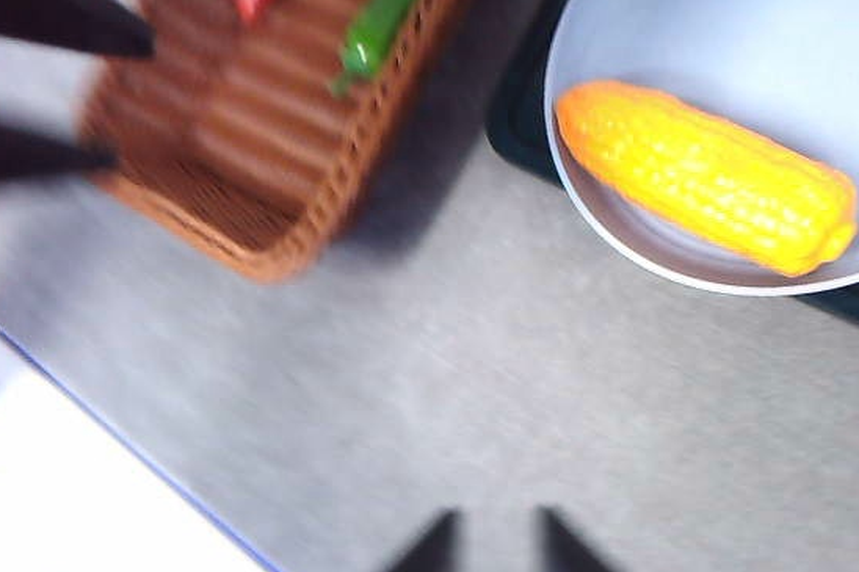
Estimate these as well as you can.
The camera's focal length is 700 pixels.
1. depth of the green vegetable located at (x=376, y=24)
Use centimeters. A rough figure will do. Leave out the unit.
36
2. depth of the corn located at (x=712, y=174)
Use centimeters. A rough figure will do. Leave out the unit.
28
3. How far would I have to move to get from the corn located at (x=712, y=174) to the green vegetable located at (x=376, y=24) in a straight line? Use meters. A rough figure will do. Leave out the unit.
0.19
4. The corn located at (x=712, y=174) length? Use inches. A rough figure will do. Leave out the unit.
5
